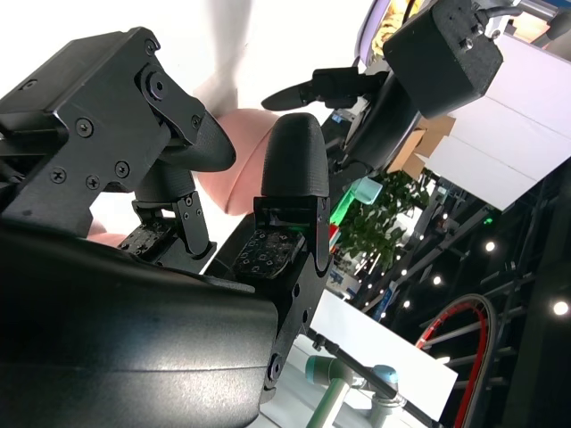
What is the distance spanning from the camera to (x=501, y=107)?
1.960 m

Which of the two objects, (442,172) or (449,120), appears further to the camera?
(442,172)

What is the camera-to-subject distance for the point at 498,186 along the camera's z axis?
2.335 m

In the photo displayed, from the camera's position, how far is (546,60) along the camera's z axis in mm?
1715

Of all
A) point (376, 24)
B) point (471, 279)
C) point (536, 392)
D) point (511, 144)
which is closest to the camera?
point (376, 24)

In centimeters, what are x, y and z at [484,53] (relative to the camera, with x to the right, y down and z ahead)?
(10.9, -9.0, 19.2)

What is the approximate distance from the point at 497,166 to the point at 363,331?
134.8 centimetres

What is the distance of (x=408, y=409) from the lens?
3.611 feet

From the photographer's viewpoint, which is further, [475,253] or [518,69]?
[475,253]

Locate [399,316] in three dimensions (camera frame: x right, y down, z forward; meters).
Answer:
(1.688, 1.516, 5.331)

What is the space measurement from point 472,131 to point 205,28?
7.389ft

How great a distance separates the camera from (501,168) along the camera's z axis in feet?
7.289

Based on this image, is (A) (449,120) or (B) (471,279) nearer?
(A) (449,120)

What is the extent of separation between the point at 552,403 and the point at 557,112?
2.288 m

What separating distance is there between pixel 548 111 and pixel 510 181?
0.526 metres

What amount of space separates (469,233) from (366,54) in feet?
16.450

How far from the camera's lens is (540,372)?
2.961 meters

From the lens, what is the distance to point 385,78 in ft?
0.950

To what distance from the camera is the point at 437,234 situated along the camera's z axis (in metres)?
5.107

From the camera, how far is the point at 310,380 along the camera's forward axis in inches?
83.90

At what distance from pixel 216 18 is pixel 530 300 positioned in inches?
166.37

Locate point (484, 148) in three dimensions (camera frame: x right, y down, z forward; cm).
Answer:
(123.3, -42.6, 218.7)

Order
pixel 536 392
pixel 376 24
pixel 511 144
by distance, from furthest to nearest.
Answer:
pixel 536 392 > pixel 511 144 > pixel 376 24
